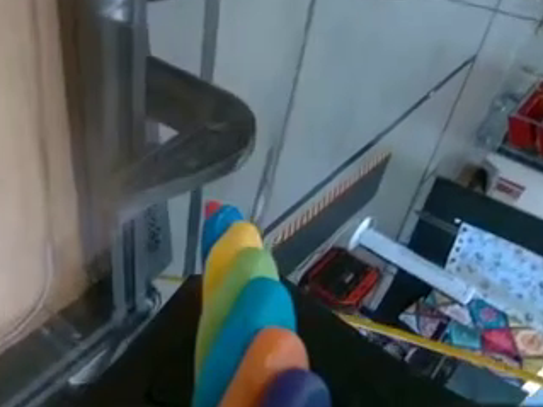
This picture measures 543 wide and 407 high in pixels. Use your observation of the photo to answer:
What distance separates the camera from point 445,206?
5.796 metres

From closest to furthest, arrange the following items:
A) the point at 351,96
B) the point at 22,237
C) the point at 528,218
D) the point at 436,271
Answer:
1. the point at 22,237
2. the point at 351,96
3. the point at 436,271
4. the point at 528,218

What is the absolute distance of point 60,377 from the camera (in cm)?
22.8

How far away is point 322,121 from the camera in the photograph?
8.874 ft

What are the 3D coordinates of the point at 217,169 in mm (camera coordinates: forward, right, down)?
(216, -22, -13)

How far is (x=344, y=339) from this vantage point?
0.259 ft

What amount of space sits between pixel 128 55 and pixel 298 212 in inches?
115.05

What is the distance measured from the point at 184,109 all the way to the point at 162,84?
0.046 feet

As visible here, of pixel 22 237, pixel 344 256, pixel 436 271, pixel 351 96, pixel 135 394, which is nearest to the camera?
pixel 135 394

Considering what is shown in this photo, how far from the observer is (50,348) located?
0.733ft

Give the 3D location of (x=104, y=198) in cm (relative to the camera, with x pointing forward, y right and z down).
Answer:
(20.3, -6.4, -0.2)

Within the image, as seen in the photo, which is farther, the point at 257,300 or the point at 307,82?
the point at 307,82

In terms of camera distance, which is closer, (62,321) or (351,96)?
(62,321)

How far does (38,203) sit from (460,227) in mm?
5898

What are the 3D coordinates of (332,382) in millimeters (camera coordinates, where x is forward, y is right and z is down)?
(66, 7, 21)

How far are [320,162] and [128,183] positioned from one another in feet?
9.152

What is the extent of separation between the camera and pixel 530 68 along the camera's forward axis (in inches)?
232.98

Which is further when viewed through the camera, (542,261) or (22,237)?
(542,261)

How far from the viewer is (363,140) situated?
335.6 cm

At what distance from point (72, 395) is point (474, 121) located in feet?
18.603

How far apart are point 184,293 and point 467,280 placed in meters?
6.055

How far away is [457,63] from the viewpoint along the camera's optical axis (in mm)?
4143

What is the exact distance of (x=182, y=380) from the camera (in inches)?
2.52
